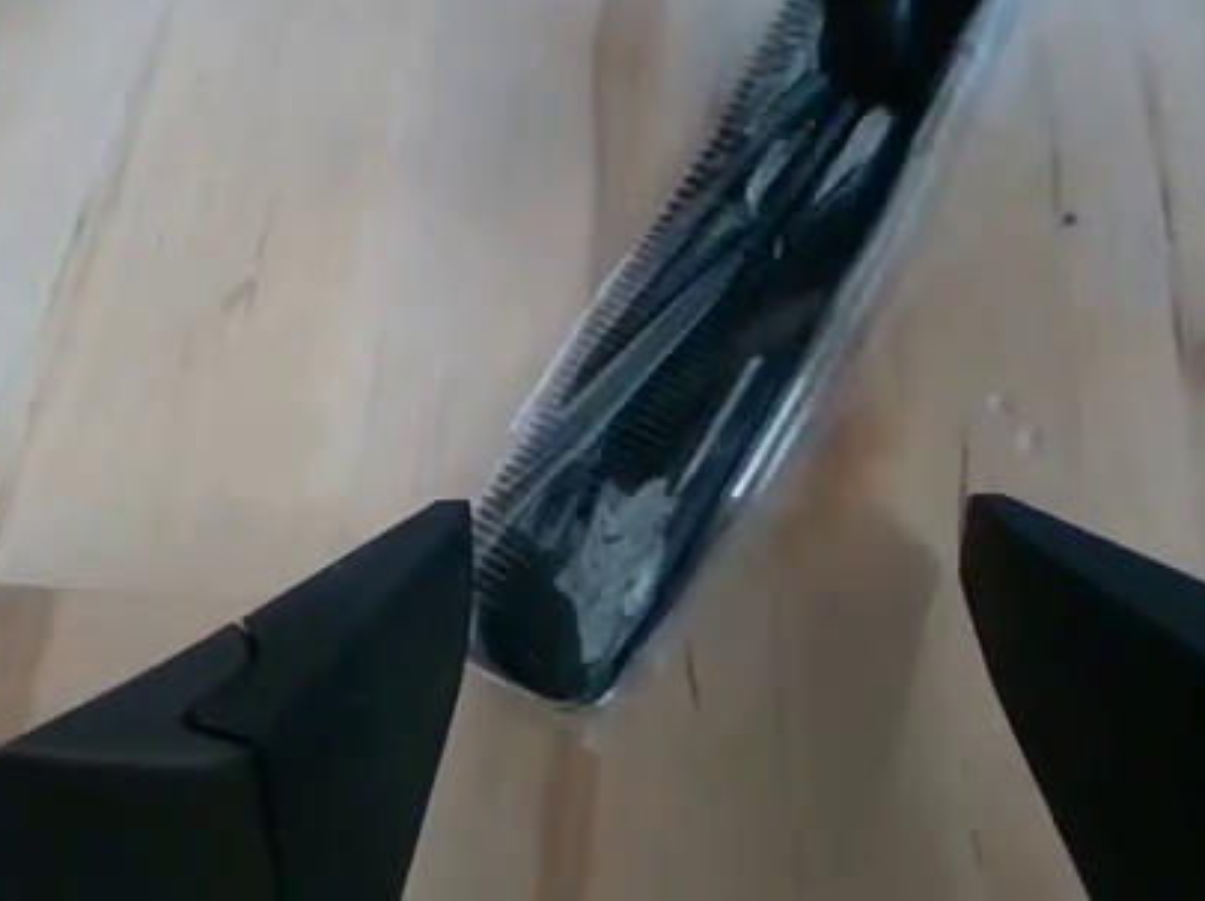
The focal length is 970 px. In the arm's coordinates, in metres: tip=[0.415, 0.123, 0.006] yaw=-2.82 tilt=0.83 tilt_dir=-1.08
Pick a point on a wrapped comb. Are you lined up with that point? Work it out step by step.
Wrapped comb: at (700, 367)
Going straight down, the gripper lands at: (738, 545)
Error right in the picture ≈ -0.004 m
Error up in the picture ≈ 0.023 m
Picture right, in the arm's axes = (cos(yaw), sin(yaw)) = (cos(-2.82), sin(-2.82)) = (-0.949, -0.316)
Picture up, in the arm's axes = (-sin(yaw), cos(yaw)) = (0.316, -0.949)
Move = error right × picture right + error up × picture up = -0.004 × (-0.949, -0.316) + 0.023 × (0.316, -0.949) = (0.011, -0.021) m
New position = tip + move = (0.415, 0.123) + (0.011, -0.021) = (0.426, 0.102) m
Distance to move = √(0.011² + (-0.021)²) = 0.024 m
Lined up (within 0.02 m)? 0.024 ≥ 0.02, so no
